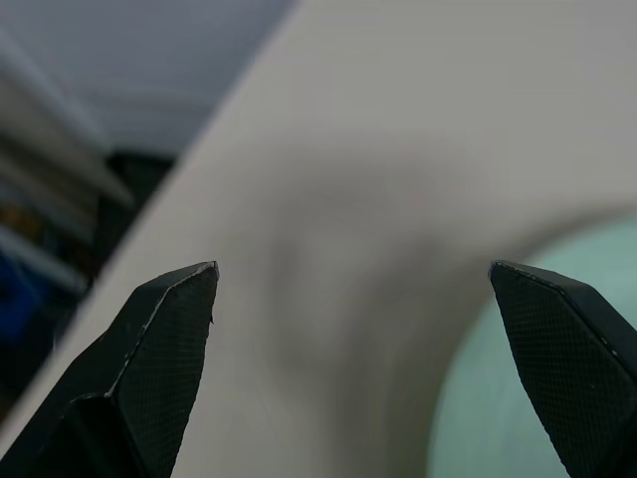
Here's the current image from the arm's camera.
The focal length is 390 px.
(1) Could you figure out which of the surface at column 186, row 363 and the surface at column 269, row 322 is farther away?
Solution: the surface at column 269, row 322
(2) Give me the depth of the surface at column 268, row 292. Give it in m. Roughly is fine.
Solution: 0.16 metres
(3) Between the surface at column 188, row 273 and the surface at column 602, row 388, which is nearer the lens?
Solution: the surface at column 602, row 388
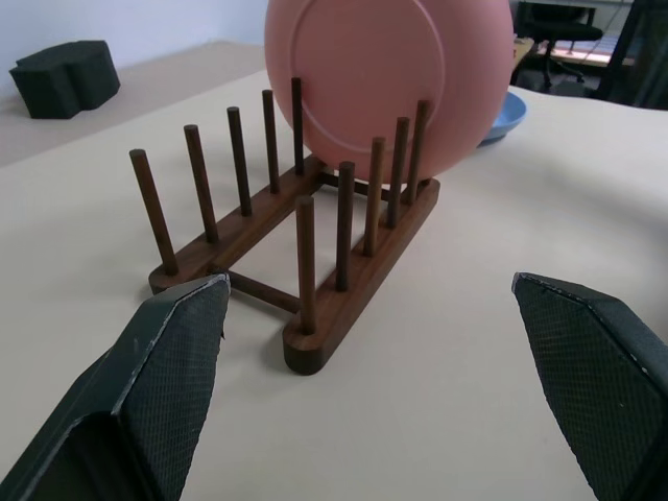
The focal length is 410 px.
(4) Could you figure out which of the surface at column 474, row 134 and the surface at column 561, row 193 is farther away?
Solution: the surface at column 561, row 193
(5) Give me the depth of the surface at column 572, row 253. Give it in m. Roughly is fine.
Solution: 0.30 metres
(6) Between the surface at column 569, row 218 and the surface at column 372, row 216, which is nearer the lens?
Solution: the surface at column 372, row 216
